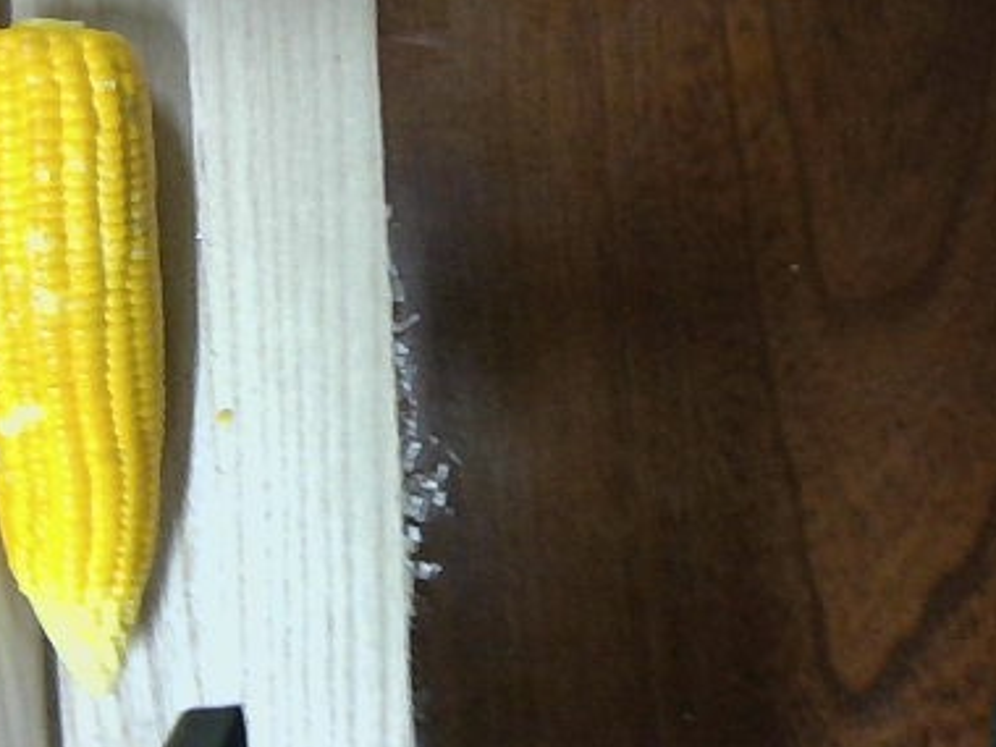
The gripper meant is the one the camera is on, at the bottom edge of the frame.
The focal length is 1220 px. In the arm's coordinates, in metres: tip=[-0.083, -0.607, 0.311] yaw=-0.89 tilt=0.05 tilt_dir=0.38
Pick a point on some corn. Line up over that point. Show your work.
Corn: at (51, 116)
Going straight down, the gripper lands at: (569, 521)
Offset right in the image ≈ -0.133 m
Offset up in the image ≈ 0.096 m
Image right, in the arm's axes = (cos(yaw), sin(yaw)) = (cos(-0.89), sin(-0.89)) = (0.629, -0.777)
Image up, in the arm's axes = (-sin(yaw), cos(yaw)) = (0.777, 0.629)
Move = offset right * image right + offset up * image up = -0.133 * (0.629, -0.777) + 0.096 * (0.777, 0.629) = (-0.009, 0.164) m
Target = tip + move = (-0.083, -0.607) + (-0.009, 0.164) = (-0.092, -0.443) m
Distance to move = sqrt((-0.009)^2 + 0.164^2) = 0.164 m
Already lined up (within 0.02 m)? 0.164 >= 0.02, so no
